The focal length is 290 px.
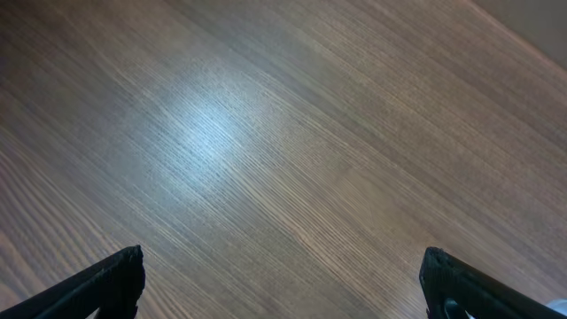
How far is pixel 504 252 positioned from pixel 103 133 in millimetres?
452

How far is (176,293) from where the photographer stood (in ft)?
0.91

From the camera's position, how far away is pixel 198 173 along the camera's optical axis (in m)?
0.31

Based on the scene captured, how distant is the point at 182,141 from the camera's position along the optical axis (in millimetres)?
313

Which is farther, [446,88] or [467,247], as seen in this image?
[446,88]

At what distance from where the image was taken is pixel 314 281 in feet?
0.95

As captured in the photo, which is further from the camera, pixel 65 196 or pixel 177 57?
pixel 177 57

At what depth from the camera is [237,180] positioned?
30.7cm

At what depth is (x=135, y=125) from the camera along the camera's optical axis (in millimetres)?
314

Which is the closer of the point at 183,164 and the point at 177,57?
the point at 183,164

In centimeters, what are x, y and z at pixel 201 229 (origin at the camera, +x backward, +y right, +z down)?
(-29.4, -8.5, 7.1)

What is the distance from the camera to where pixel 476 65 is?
35.6 centimetres

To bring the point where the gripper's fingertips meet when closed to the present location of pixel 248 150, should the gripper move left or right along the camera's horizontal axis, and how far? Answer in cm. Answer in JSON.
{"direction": "left", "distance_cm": 3.8}

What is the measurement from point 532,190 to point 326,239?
244 mm

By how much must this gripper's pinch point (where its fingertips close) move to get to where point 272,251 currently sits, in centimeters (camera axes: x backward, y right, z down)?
(-19.7, -1.1, 5.9)

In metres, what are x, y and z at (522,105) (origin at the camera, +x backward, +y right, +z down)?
(-0.347, 0.290, -0.068)

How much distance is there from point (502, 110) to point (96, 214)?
0.47m

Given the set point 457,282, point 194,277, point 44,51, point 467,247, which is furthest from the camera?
point 44,51

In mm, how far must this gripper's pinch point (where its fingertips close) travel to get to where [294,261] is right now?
208

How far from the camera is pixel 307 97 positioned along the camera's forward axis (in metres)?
0.33

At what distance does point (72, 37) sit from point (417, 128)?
418 millimetres

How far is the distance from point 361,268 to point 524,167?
227mm

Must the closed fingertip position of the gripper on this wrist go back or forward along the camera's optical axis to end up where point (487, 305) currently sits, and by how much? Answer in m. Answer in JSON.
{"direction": "back", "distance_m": 0.030}

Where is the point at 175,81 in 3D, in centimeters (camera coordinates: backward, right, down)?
(-32.9, -12.5, -9.1)

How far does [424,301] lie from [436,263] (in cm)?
25.3

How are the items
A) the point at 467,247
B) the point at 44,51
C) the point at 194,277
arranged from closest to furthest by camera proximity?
the point at 194,277 → the point at 467,247 → the point at 44,51

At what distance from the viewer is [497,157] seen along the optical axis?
330mm
